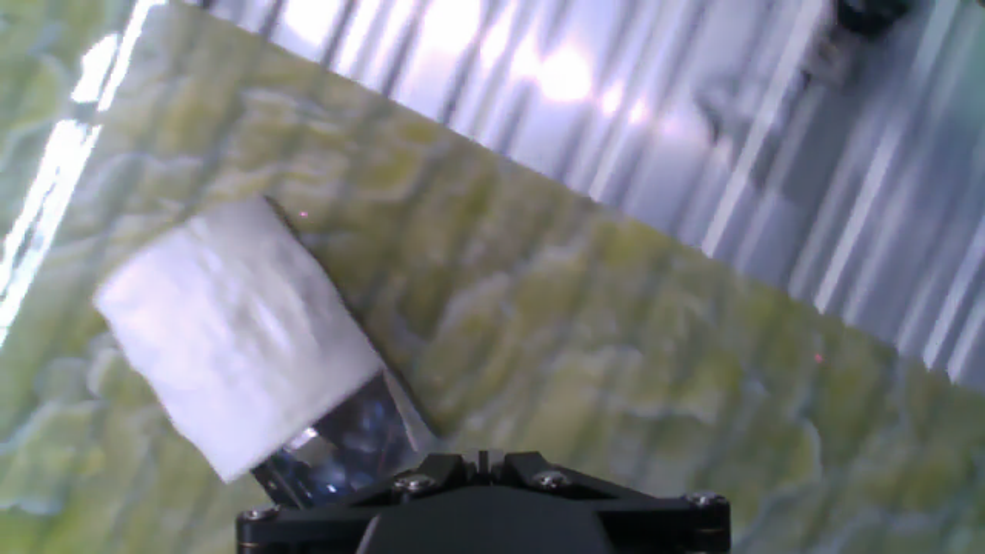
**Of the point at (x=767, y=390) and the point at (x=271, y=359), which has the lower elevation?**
It's the point at (x=767, y=390).

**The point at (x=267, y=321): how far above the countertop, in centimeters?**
It's 10.9 cm up.

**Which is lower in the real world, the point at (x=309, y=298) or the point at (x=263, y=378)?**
It's the point at (x=309, y=298).

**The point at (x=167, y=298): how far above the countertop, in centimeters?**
Its height is 11.4 cm.

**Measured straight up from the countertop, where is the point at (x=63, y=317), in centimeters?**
Its height is 0.0 cm.

